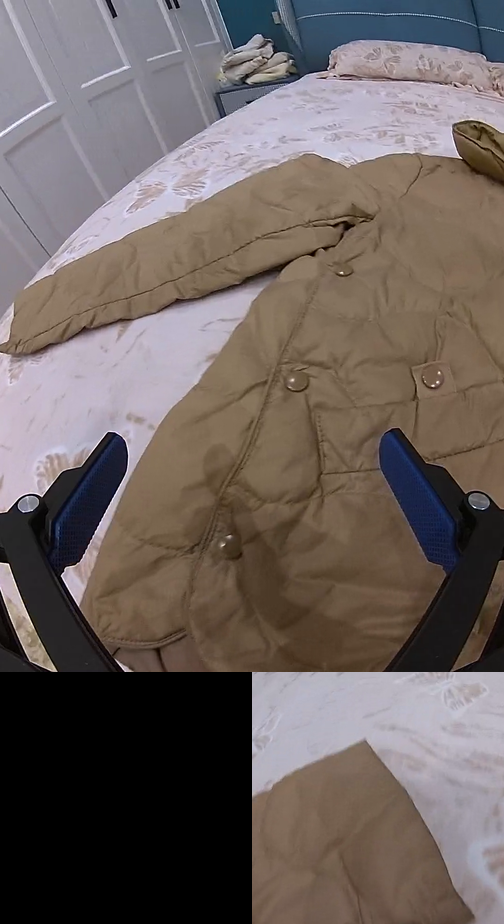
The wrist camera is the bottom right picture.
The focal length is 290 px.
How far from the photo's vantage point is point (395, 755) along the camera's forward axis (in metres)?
0.162

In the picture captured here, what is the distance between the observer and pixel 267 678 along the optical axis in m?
0.306

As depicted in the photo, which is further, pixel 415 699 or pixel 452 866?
pixel 415 699

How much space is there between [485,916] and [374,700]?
0.541 feet

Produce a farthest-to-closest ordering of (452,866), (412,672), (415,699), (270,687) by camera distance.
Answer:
(270,687) > (412,672) > (415,699) > (452,866)

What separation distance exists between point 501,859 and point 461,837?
20 millimetres

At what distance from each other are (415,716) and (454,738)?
0.111 ft

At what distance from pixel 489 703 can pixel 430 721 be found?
0.051 meters

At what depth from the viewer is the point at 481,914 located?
9.6 cm

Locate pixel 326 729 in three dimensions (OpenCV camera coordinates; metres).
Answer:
(-0.034, -0.049, 0.196)

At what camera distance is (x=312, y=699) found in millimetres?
234

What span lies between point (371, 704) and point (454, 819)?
11.7 cm

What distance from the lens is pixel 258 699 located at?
269 millimetres

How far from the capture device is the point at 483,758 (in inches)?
5.84

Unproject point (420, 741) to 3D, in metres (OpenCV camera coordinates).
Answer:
(0.025, -0.033, 0.166)

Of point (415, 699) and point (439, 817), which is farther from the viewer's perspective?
point (415, 699)

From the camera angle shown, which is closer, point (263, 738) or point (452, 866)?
point (452, 866)

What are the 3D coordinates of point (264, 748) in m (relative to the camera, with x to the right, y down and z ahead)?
(-0.083, -0.039, 0.202)

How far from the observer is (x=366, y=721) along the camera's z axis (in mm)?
190

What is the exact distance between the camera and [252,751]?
0.672ft

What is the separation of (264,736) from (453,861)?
0.568ft

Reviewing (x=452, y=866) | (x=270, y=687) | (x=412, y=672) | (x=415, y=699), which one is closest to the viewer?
(x=452, y=866)

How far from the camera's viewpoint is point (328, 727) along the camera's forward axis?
19.7 cm
